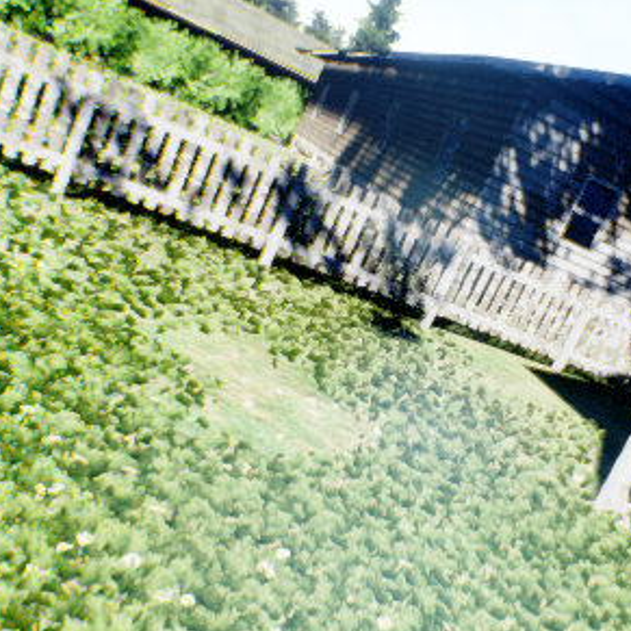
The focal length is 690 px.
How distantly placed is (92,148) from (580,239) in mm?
21338

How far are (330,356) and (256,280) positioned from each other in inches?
75.0

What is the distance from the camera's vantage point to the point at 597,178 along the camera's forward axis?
1385 centimetres

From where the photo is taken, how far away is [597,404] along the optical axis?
9.58m

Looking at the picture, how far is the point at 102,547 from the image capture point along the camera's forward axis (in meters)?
3.07

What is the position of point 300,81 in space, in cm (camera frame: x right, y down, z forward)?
(-54, -1208, 3629)

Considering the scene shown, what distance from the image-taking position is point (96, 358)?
4.70m

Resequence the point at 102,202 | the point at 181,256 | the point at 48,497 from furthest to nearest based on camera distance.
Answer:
the point at 102,202 > the point at 181,256 > the point at 48,497

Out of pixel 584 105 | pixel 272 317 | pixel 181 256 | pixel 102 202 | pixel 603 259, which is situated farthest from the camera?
pixel 603 259

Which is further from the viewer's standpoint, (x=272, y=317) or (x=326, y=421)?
(x=272, y=317)

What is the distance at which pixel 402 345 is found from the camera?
814 centimetres

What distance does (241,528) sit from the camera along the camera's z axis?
360 cm

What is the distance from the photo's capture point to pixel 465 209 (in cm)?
1397

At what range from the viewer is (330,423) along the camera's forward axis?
538 centimetres

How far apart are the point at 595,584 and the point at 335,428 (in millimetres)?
2152

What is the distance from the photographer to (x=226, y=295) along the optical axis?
718 centimetres

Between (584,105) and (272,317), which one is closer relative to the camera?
(272,317)

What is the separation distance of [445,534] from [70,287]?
11.3 feet

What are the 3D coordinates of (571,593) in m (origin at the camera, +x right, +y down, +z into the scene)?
(1.66, 1.79, 4.27)

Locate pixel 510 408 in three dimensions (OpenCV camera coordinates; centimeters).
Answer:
(226, 107, 769)

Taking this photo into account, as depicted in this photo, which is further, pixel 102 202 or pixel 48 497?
pixel 102 202

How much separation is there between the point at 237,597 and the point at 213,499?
0.69 meters

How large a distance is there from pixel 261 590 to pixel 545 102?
12300mm
